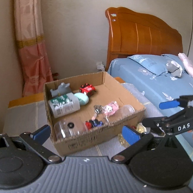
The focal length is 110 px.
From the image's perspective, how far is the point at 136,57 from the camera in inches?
43.58

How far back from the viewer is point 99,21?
3.425 ft

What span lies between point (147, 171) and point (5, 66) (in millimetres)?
702

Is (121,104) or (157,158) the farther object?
(121,104)

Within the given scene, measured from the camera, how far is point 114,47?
3.626 feet

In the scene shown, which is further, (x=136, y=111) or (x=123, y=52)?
(x=123, y=52)

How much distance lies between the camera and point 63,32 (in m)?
0.977

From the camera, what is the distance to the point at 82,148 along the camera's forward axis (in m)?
0.247

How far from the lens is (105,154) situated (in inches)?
9.95

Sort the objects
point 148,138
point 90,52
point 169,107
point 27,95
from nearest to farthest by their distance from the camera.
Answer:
point 148,138 → point 169,107 → point 27,95 → point 90,52

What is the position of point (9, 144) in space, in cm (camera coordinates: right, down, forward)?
(-6.6, 3.7, 5.9)

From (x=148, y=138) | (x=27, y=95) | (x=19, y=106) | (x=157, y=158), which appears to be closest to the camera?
(x=157, y=158)

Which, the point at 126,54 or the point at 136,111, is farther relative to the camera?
the point at 126,54

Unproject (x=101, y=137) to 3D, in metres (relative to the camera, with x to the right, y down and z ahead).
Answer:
(0.013, 0.097, 0.252)

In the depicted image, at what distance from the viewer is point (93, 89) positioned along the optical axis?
0.406 meters

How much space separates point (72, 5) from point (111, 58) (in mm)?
741

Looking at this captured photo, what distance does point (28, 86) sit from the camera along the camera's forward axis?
76.2 cm

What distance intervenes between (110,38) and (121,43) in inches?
5.61

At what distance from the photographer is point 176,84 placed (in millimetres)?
845

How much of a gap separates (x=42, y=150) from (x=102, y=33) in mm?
1330

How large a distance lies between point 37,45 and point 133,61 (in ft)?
3.173

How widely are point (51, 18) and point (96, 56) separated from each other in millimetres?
702

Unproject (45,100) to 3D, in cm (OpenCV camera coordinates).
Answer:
(-14.6, 1.1, 29.3)
